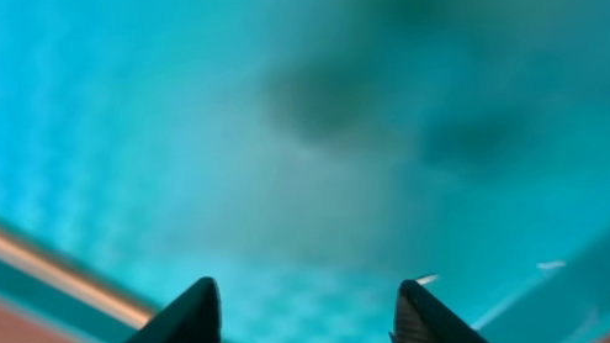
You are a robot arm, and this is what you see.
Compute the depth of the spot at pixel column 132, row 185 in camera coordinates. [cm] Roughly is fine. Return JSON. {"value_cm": 15}
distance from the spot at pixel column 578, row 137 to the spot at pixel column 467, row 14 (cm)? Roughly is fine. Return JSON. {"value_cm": 4}
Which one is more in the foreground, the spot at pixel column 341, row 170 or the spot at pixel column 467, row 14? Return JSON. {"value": "spot at pixel column 467, row 14"}
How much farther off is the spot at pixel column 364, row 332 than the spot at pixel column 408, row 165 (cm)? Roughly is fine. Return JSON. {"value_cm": 4}
